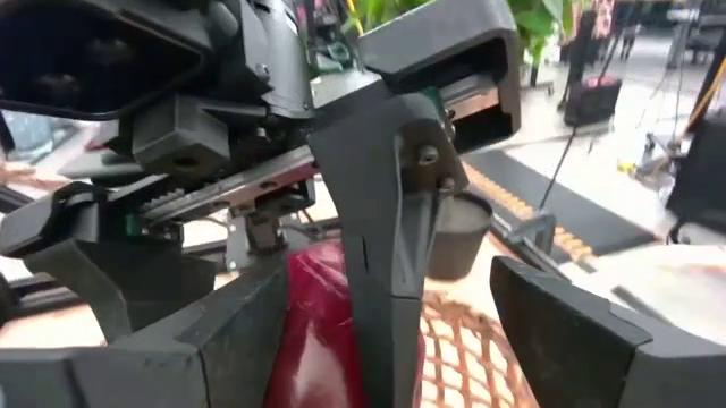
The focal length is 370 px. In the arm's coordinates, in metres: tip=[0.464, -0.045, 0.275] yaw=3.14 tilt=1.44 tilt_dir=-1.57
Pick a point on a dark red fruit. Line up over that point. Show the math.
Dark red fruit: at (318, 317)
Going straight down, the gripper lands at: (395, 269)
Gap right in the image ≈ -0.022 m
Gap up in the image ≈ -0.013 m
Image right, in the arm's axes = (cos(yaw), sin(yaw)) = (cos(3.14), sin(3.14)) = (-1.000, 0.002)
Image up, in the arm's axes = (-sin(yaw), cos(yaw)) = (-0.002, -1.000)
Move = gap right × image right + gap up × image up = -0.022 × (-1.000, 0.002) + (-0.013) × (-0.002, -1.000) = (0.022, 0.013) m
Goal = tip + move = (0.464, -0.045) + (0.022, 0.013) = (0.486, -0.032) m
Length of the move = √(0.022² + 0.013²) = 0.026 m
Lined up already (within 0.02 m)? 0.026 ≥ 0.02, so no
